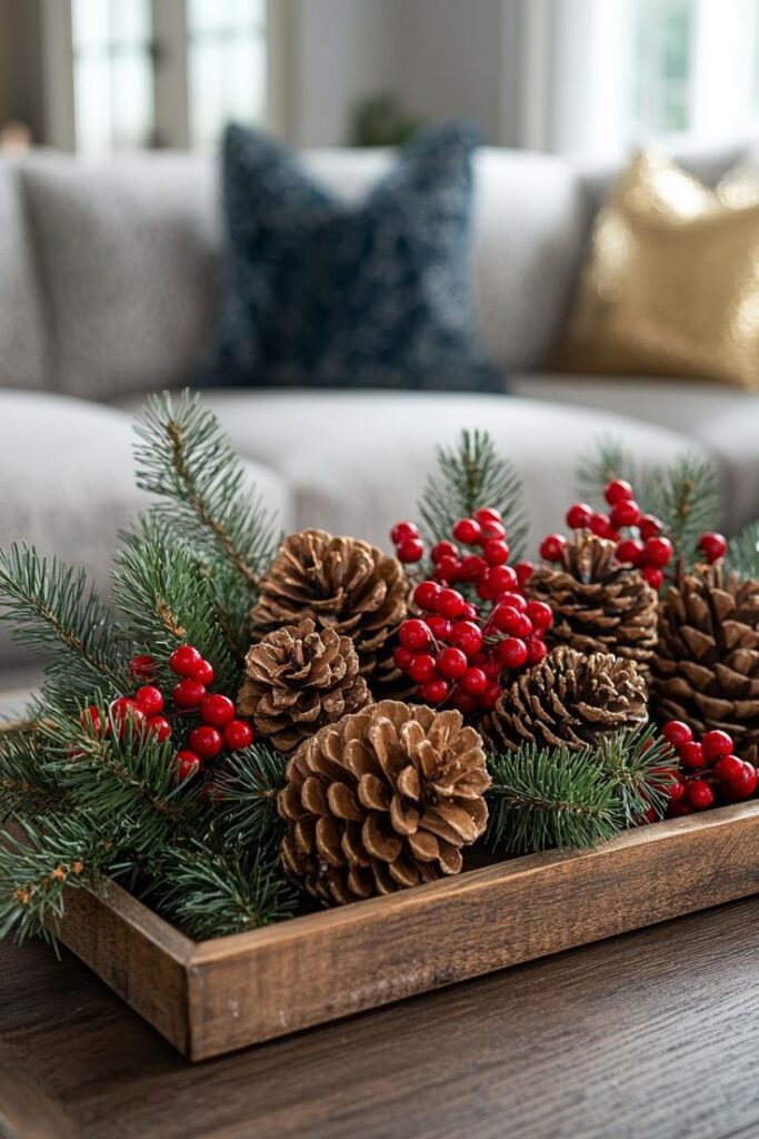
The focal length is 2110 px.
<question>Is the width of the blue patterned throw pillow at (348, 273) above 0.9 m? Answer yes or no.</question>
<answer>No.</answer>
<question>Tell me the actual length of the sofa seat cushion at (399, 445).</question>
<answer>It's 0.71 m long.</answer>
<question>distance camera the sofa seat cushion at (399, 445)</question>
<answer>3.20 m.</answer>
